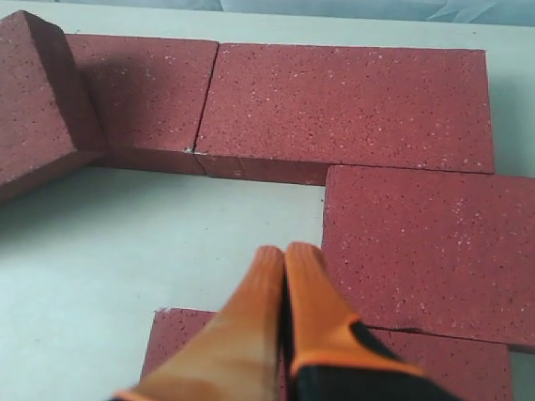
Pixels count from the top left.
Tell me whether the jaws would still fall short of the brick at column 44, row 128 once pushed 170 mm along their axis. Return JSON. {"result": true}
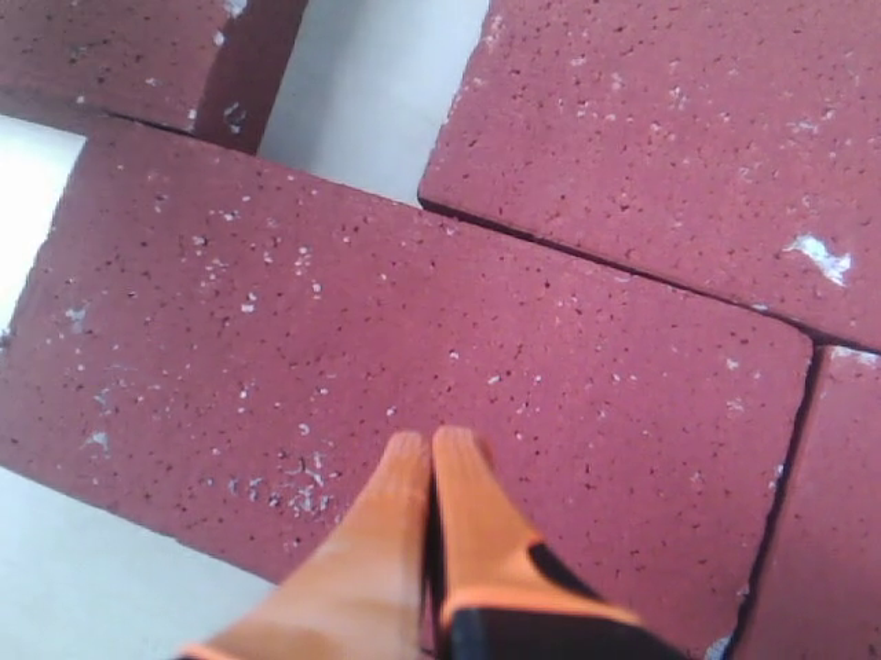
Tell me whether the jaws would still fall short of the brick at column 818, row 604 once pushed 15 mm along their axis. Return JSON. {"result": true}
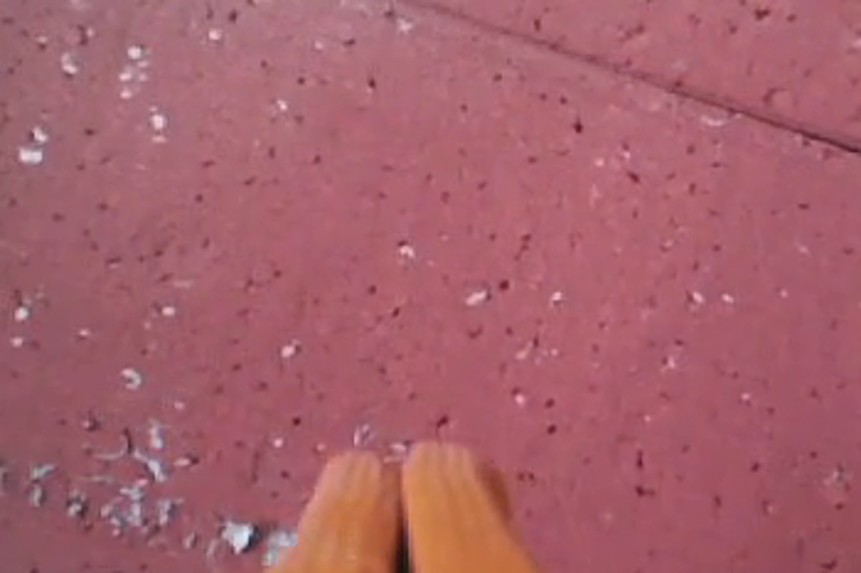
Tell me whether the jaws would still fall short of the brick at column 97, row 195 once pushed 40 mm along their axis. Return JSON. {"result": true}
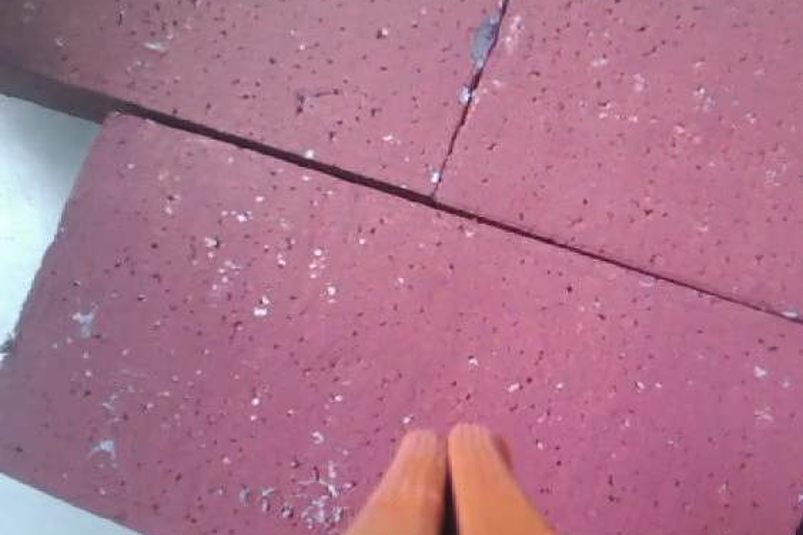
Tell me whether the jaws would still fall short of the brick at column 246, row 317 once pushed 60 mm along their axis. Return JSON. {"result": true}
